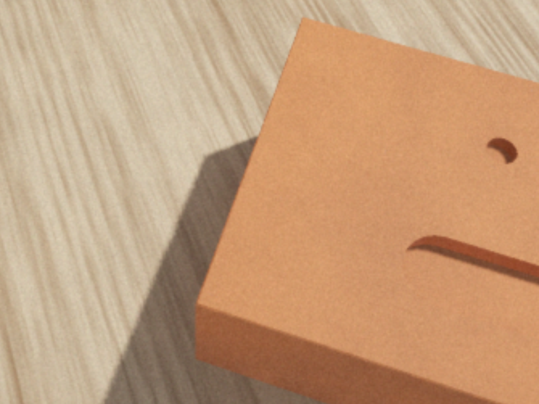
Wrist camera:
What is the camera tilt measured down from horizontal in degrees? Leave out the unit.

60

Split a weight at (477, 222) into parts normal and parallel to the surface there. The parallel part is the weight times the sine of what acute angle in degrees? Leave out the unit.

0

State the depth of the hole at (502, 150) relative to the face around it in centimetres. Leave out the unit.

0.4

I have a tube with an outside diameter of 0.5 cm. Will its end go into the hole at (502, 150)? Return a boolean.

True

